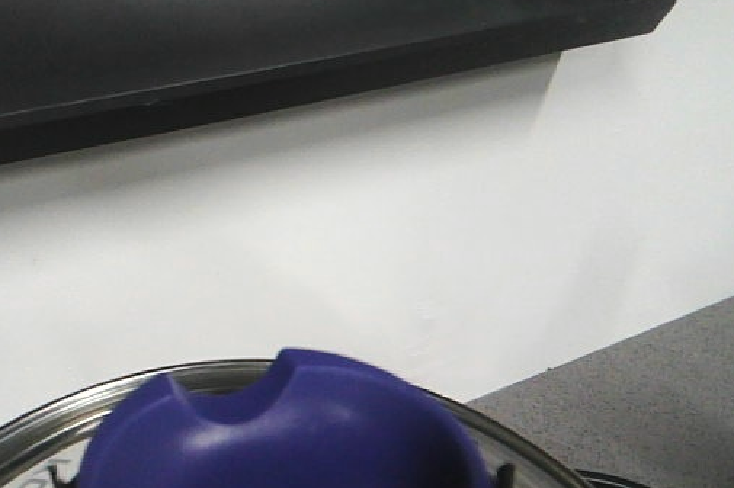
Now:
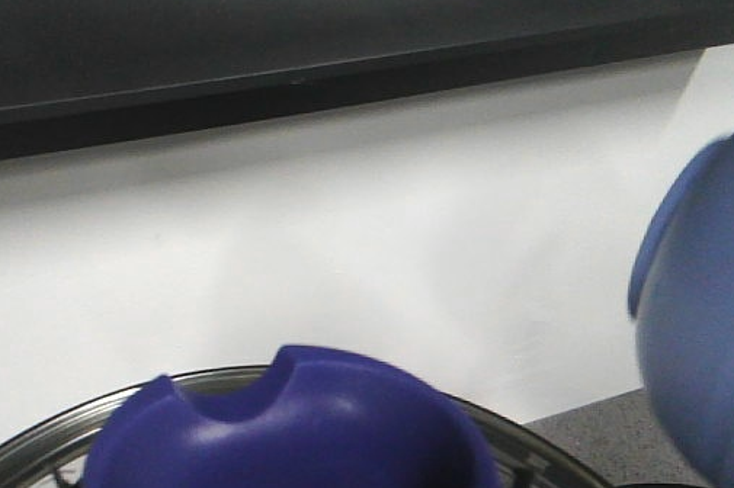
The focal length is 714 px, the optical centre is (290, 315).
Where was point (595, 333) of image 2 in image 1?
[489, 326]
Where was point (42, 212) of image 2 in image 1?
out of view
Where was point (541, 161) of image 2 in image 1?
[419, 166]
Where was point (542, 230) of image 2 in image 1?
[428, 231]
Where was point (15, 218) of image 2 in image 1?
out of view
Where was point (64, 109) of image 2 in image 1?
out of view
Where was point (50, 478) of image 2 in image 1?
on the gripper
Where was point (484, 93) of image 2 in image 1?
[357, 104]
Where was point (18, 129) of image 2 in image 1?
out of view
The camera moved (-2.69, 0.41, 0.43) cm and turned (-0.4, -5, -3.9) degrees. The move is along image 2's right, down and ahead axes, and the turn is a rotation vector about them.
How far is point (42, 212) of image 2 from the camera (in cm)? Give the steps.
In image 1: out of view, so can't triangulate
Depth by eye ≈ 35.9 cm
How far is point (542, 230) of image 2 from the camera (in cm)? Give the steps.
In image 1: (428, 231)
Lens distortion: small
Without the rotation = (428, 231) rotated by (0.4, 5, 3.9) degrees = (500, 236)
Parallax in x = 500 - 542 = -42 px
Pixels from centre = 500 - 290 = 210 px
Depth = (focal length × move right - pixels from centre × move ahead) / parallax = (714 × (-2.69) - 210 × 0.43) / (-42) = (-1920.66 - 90.3) / (-42) = -2010.96 / (-42) = 47.9 cm
